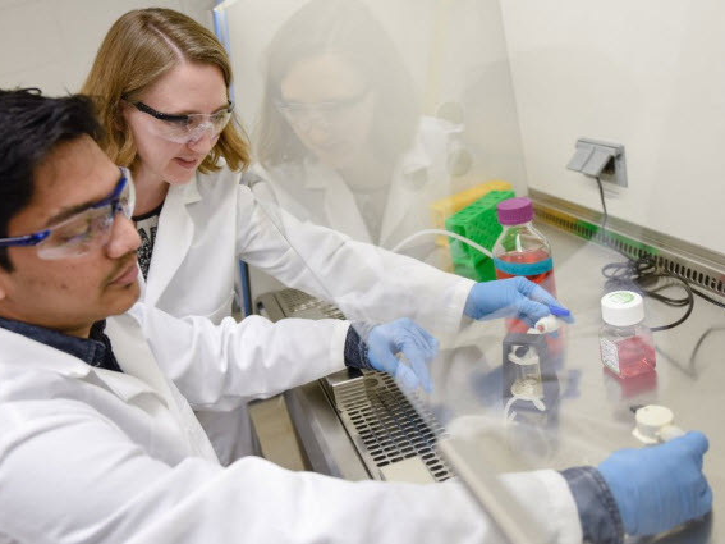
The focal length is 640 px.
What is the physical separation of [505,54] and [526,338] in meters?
0.76

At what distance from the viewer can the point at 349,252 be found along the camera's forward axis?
1228 mm

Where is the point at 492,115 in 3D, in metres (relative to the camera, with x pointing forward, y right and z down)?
(1.41, 0.29, -0.34)

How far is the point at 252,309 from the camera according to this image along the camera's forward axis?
1.97 m

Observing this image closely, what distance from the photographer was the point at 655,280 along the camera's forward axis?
1.21m

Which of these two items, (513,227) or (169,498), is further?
(513,227)

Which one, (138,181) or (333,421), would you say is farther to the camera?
(138,181)

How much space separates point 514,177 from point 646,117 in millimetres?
317

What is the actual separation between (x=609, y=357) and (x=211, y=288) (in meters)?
0.93

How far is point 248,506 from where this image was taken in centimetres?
70

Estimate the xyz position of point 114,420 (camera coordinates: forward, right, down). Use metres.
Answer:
(0.88, -0.34, 0.20)

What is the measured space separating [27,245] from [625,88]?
1069mm

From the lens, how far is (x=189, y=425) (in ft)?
3.53

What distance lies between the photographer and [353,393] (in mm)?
1189

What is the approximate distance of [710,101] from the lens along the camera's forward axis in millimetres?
1059

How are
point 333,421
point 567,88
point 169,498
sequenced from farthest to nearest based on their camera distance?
point 567,88, point 333,421, point 169,498

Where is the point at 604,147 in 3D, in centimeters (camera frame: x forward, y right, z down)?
(133, 50, -26)

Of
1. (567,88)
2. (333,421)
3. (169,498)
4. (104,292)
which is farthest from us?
(567,88)

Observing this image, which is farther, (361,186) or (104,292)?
(361,186)

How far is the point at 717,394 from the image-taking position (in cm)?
86

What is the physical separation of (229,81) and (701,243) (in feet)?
3.33

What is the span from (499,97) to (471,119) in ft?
0.50

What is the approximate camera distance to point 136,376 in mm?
1033
